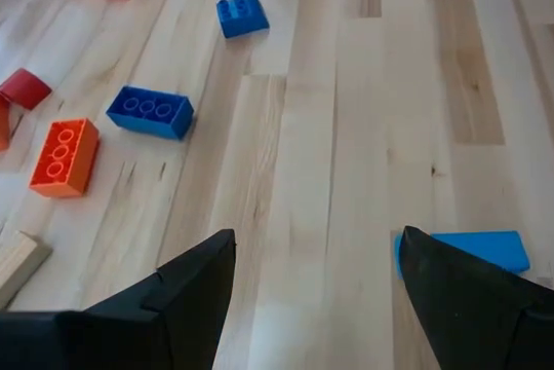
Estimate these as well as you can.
L/R of the blue block at (151, 112) w.r.t. gripper:
left
the red block at (23, 88) in-plane fingertip correction (centimeters; positive means right and down):
-26.2, -3.7
the blue brick at (495, 246) forward distance from tips along the gripper's axis (centimeters):
8.5
offset from gripper axis to the blue brick at (495, 246) (centimeters; positive means right and down):
12.1, 4.9
the blue block at (151, 112) along-axis distance ahead of gripper (centimeters):
18.7
Up/down (gripper camera) from the gripper axis to the blue block at (151, 112):
up
the red block at (23, 88) camera depth (centimeters):
31.5
